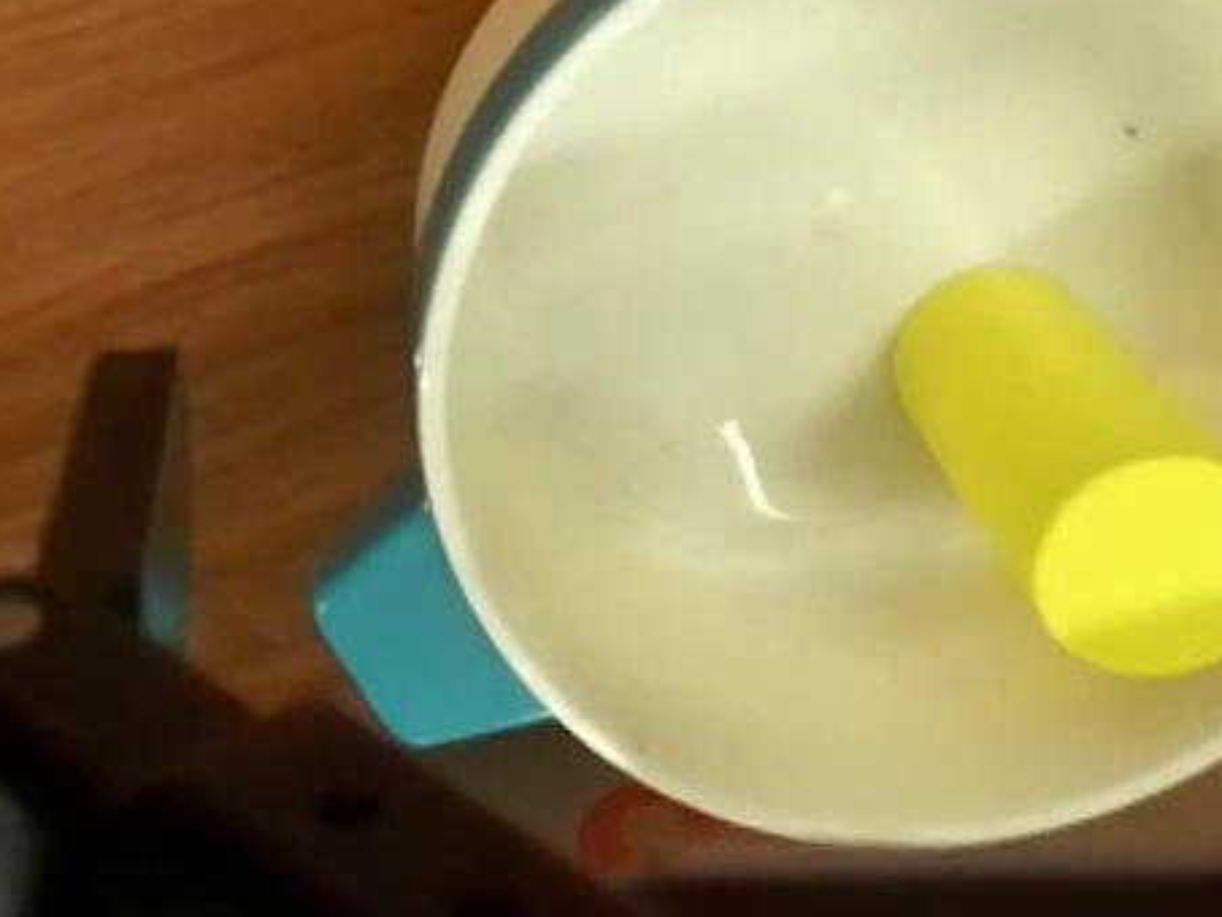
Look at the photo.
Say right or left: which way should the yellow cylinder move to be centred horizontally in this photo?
Left
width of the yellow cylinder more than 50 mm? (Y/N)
N
